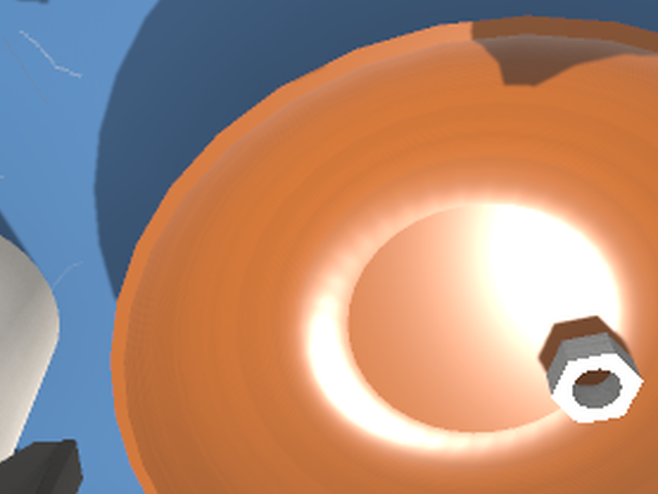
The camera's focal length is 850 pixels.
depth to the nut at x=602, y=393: 21.7 cm
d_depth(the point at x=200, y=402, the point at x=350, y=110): 3.3 cm
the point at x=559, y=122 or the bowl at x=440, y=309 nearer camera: The point at x=559, y=122
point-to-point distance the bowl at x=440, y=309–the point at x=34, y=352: 10.2 cm
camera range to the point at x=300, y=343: 22.2 cm
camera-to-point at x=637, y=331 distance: 21.4 cm
